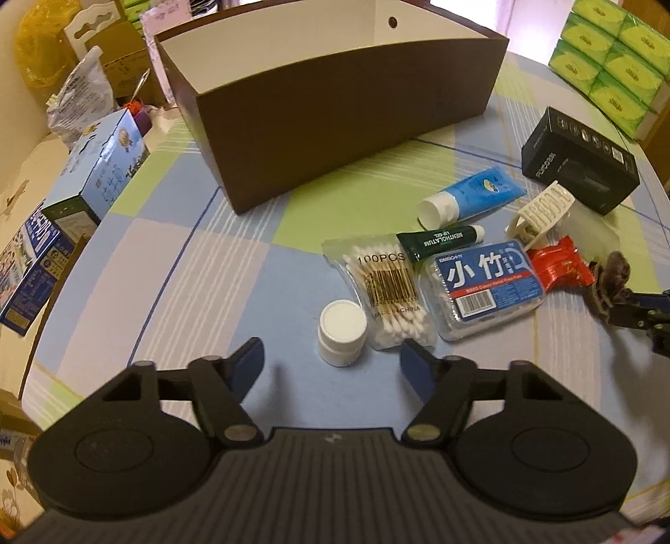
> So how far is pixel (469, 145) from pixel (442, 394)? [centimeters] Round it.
32 cm.
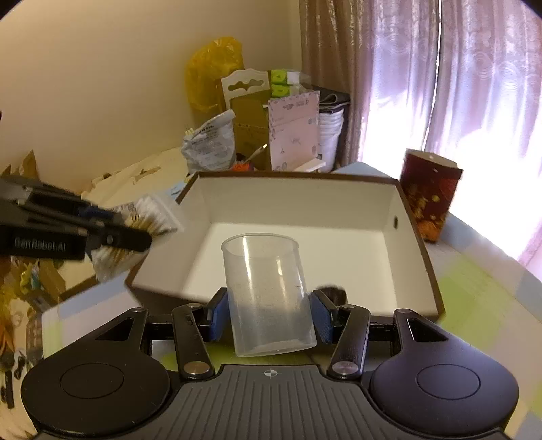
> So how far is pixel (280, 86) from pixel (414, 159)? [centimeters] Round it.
116 cm.
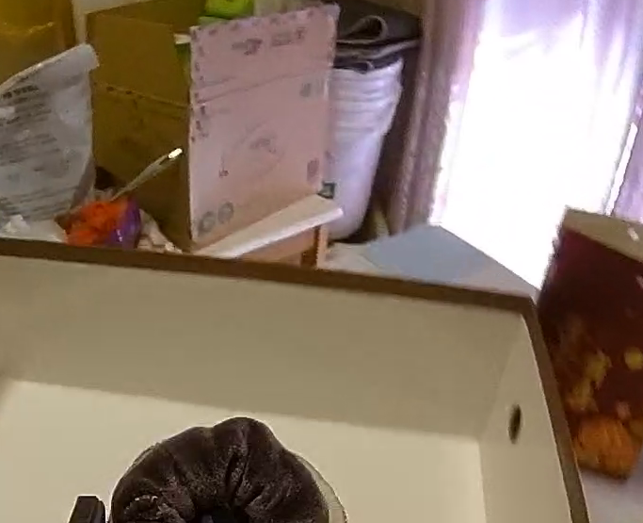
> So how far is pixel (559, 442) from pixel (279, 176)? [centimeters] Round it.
110 cm.
